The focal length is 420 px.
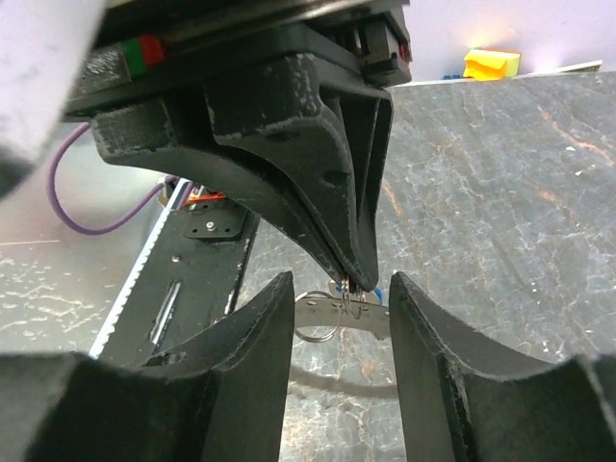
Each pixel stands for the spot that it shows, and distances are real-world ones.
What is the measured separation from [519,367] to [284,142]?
6.3 cm

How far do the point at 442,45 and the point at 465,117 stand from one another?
7.37 inches

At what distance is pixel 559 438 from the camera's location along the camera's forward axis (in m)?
0.04

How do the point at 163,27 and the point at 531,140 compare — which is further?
the point at 531,140

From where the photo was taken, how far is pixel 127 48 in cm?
8.5

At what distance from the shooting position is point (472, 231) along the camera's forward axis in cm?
43.3

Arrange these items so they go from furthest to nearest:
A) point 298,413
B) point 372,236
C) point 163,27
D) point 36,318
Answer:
point 36,318, point 298,413, point 372,236, point 163,27

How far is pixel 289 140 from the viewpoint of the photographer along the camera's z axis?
0.09m

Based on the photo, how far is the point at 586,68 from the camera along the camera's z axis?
0.62 metres

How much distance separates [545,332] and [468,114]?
347mm

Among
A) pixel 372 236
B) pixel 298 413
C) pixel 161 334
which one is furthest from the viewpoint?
pixel 161 334

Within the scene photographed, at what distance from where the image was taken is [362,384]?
0.35 m

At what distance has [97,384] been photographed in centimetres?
3.8

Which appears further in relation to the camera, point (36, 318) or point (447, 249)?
point (36, 318)

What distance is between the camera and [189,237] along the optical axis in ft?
1.63

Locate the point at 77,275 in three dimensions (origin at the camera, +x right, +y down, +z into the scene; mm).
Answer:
(-259, 51, 494)

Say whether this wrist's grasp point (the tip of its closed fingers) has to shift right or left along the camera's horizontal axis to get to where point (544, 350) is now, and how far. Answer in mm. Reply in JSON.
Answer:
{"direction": "right", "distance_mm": 188}

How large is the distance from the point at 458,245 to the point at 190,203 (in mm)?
329

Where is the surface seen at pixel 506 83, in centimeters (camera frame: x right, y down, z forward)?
(30.5, -22.7, 61.2)

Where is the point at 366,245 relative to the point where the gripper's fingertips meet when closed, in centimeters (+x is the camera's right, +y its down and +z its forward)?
(1.1, -1.1, 1.4)

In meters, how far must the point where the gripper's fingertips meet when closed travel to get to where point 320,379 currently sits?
0.23

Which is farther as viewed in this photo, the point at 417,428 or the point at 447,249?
the point at 447,249

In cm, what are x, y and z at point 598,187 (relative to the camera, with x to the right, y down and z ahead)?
(32.8, -5.0, 44.0)

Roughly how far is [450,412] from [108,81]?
8.8 cm

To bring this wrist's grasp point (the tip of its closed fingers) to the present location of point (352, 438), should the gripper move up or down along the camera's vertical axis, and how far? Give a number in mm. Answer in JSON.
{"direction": "down", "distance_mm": 144}

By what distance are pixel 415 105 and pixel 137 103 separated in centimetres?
58.6

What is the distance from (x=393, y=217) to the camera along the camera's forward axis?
468 millimetres
